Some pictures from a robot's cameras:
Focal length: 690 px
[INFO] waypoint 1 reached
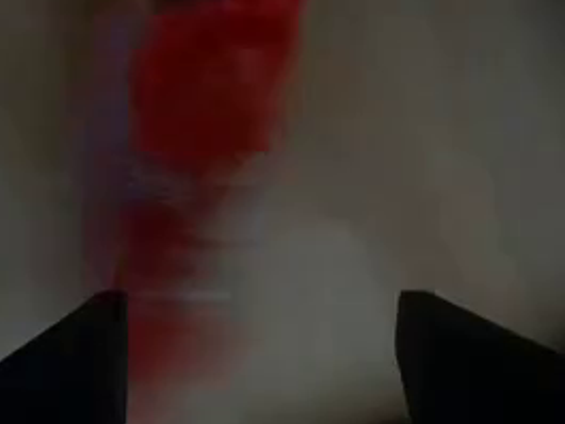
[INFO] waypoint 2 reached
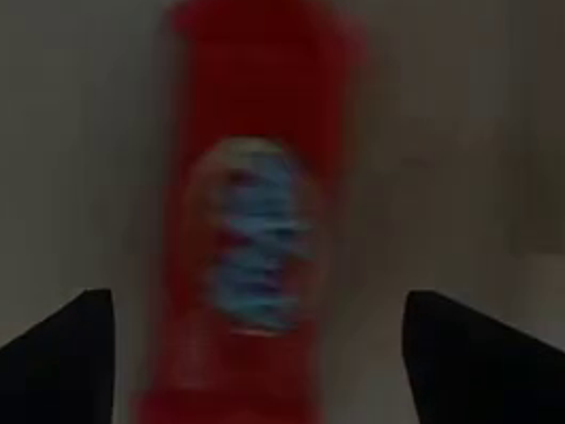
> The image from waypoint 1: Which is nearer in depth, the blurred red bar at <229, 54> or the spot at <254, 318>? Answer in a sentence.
Of the blurred red bar at <229, 54> and the spot at <254, 318>, the camera is closer to the blurred red bar at <229, 54>.
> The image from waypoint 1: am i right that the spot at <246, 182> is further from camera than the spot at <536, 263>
no
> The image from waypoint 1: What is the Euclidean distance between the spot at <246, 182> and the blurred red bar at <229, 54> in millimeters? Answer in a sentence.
In the real scene, the spot at <246, 182> and the blurred red bar at <229, 54> are separated by 28 mm, point to point.
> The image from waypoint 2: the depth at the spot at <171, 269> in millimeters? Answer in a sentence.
From the lens, the spot at <171, 269> is about 128 mm away.
